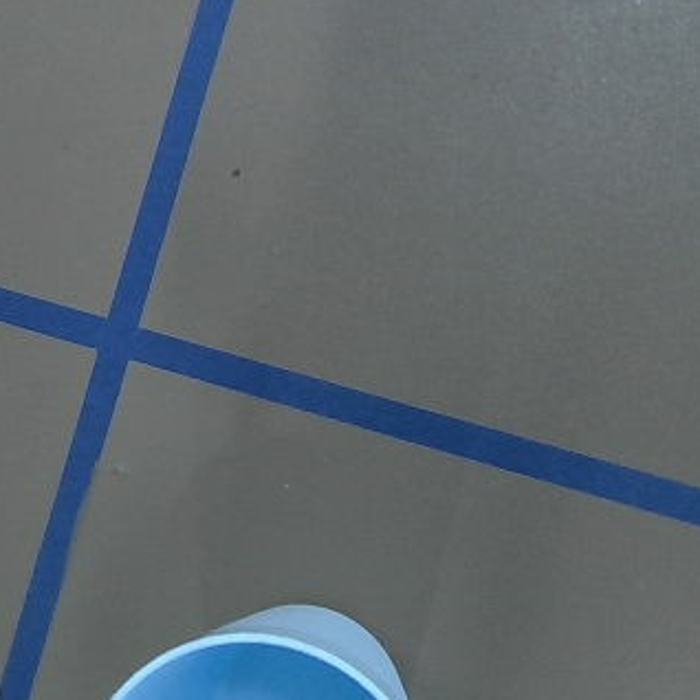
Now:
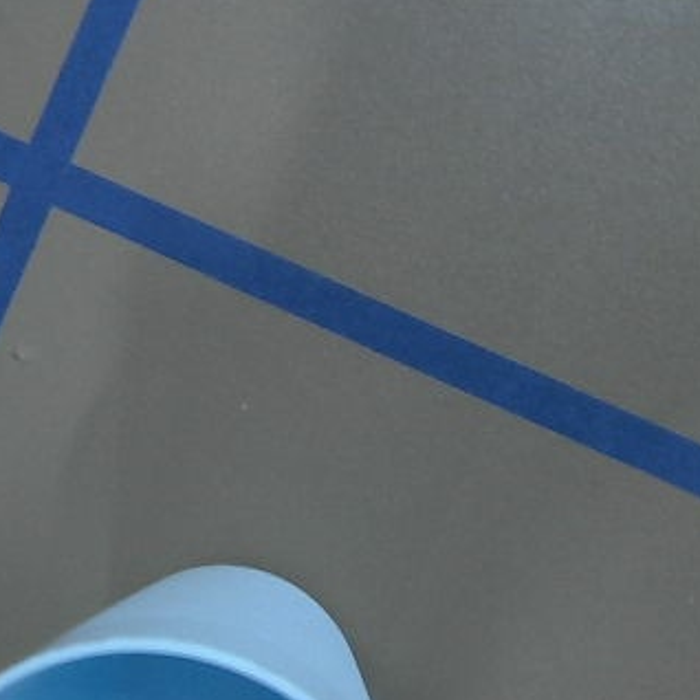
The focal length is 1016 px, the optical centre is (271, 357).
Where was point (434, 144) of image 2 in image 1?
[396, 277]
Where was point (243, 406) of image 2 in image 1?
[286, 485]
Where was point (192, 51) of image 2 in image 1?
[215, 237]
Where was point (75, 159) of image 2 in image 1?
[142, 324]
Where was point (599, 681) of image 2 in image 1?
[583, 658]
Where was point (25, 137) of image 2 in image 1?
[104, 314]
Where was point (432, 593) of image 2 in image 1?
[446, 607]
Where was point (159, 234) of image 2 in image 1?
[208, 369]
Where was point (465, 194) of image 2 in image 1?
[424, 309]
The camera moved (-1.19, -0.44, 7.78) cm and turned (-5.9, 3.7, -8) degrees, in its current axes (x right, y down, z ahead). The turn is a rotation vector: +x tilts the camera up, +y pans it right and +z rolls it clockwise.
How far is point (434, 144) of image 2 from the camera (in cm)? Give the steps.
In image 1: (396, 277)
Lens distortion: small
Without the rotation = (396, 277) rotated by (5.9, -3.7, 8) degrees = (348, 185)
Disparity in x = 348 - 434 = -86 px
Pixels from centre = 348 - 271 = 77 px
Depth = (focal length * move right - pixels from centre * move ahead) / disparity = (1016 * (-1.19) - 77 * 7.78) / (-86) = (-1209.04 - 599.06) / (-86) = -1808.1 / (-86) = 21.0 cm
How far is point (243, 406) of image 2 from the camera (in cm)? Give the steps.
In image 1: (286, 485)
Lens distortion: small
Without the rotation = (286, 485) rotated by (5.9, -3.7, 8) degrees = (210, 376)
Disparity in x = 210 - 243 = -33 px
Pixels from centre = 210 - 271 = -61 px
Depth = (focal length * move right - pixels from centre * move ahead) / disparity = (1016 * (-1.19) - (-61) * 7.78) / (-33) = (-1209.04 - (-474.58)) / (-33) = -734.46 / (-33) = 22.3 cm
